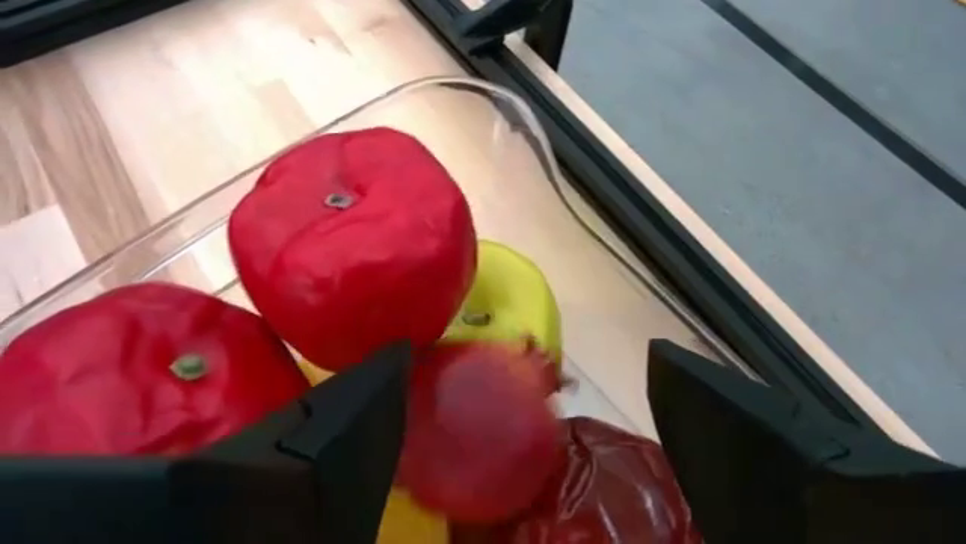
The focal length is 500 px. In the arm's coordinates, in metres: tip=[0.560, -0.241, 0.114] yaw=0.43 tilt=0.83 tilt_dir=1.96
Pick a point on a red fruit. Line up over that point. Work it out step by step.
Red fruit: at (482, 428)
Where the gripper would land: (517, 389)
Gap right in the picture ≈ -0.009 m
Gap up in the picture ≈ -0.010 m
Picture right, in the arm's axes = (cos(yaw), sin(yaw)) = (cos(0.43), sin(0.43)) = (0.909, 0.417)
Picture up, in the arm's axes = (-sin(yaw), cos(yaw)) = (-0.417, 0.909)
Move = gap right × picture right + gap up × picture up = -0.009 × (0.909, 0.417) + (-0.010) × (-0.417, 0.909) = (-0.004, -0.013) m
Target = tip + move = (0.560, -0.241) + (-0.004, -0.013) = (0.556, -0.254) m
Distance to move = √((-0.004)² + (-0.013)²) = 0.014 m
Lined up already (within 0.02 m)? 0.014 < 0.02, so yes
